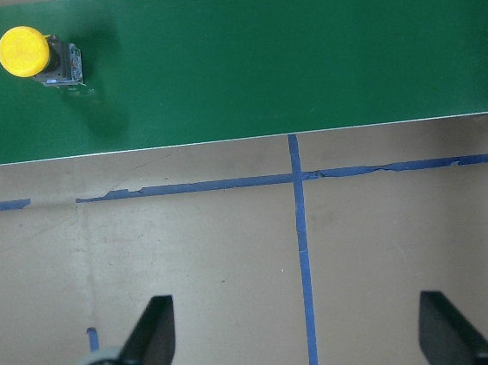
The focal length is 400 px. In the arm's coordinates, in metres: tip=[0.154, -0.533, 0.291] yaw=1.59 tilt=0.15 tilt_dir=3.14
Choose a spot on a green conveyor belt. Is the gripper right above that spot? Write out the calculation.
Green conveyor belt: at (404, 42)
Spot straight below the gripper: (275, 219)
Gap right in the picture ≈ 0.123 m
Gap up in the picture ≈ 0.174 m
Picture right, in the arm's axes = (cos(yaw), sin(yaw)) = (cos(1.59), sin(1.59)) = (-0.019, 1.000)
Picture up, in the arm's axes = (-sin(yaw), cos(yaw)) = (-1.000, -0.019)
Move = gap right × picture right + gap up × picture up = 0.123 × (-0.019, 1.000) + 0.174 × (-1.000, -0.019) = (-0.176, 0.120) m
Goal = tip + move = (0.154, -0.533) + (-0.176, 0.120) = (-0.022, -0.413) m
Distance to move = √((-0.176)² + 0.120²) = 0.213 m
Lined up (within 0.02 m)? 0.213 ≥ 0.02, so no
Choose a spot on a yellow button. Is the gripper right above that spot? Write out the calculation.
Yellow button: at (23, 50)
Spot straight below the gripper: (275, 219)
Gap right in the picture ≈ -0.197 m
Gap up in the picture ≈ 0.152 m
Picture right, in the arm's axes = (cos(yaw), sin(yaw)) = (cos(1.59), sin(1.59)) = (-0.019, 1.000)
Picture up, in the arm's axes = (-sin(yaw), cos(yaw)) = (-1.000, -0.019)
Move = gap right × picture right + gap up × picture up = -0.197 × (-0.019, 1.000) + 0.152 × (-1.000, -0.019) = (-0.148, -0.200) m
Goal = tip + move = (0.154, -0.533) + (-0.148, -0.200) = (0.006, -0.733) m
Distance to move = √((-0.148)² + (-0.200)²) = 0.249 m
Lined up (within 0.02 m)? 0.249 ≥ 0.02, so no
